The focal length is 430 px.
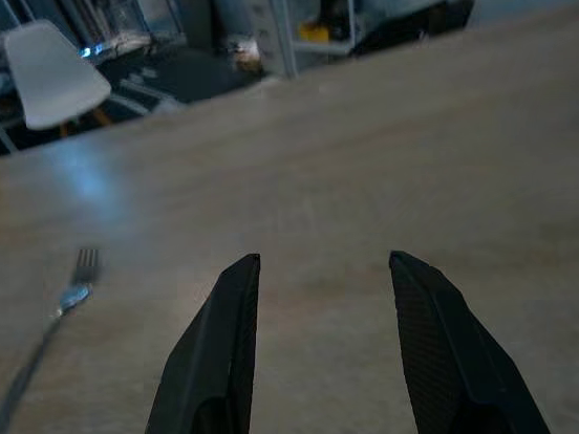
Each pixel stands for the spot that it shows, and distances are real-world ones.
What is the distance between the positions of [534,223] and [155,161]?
0.381 m

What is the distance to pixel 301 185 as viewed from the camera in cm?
37.1

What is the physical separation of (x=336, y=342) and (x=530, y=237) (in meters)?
0.132

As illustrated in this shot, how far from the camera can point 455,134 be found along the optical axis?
372 mm

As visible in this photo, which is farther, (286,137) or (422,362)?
(286,137)

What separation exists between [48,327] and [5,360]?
0.106 feet

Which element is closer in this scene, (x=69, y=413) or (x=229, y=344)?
(x=229, y=344)

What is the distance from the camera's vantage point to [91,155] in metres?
0.551

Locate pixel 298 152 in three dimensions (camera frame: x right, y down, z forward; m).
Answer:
(0.009, -0.063, 0.419)

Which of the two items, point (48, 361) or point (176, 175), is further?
point (176, 175)

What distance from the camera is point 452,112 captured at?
0.403 m

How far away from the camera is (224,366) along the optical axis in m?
0.069

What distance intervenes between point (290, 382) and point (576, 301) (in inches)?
5.89

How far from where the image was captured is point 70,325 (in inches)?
11.96

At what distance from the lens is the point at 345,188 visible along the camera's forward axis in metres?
0.350

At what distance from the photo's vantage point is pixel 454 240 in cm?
27.2

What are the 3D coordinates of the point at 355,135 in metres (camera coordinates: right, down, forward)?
(0.064, -0.079, 0.415)

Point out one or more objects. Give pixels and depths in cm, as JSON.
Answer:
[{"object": "fork", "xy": [73, 298], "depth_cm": 32.4}]
